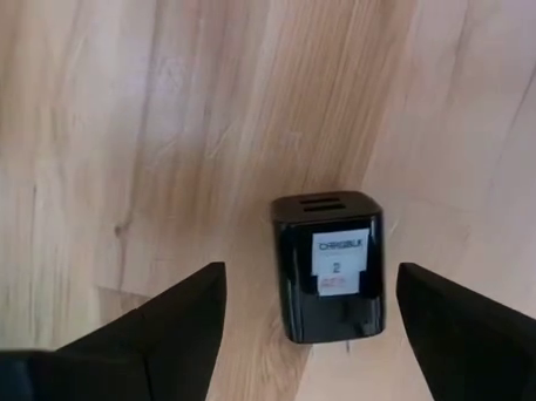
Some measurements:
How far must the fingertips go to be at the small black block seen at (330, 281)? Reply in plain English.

The gap is 0.6 centimeters.

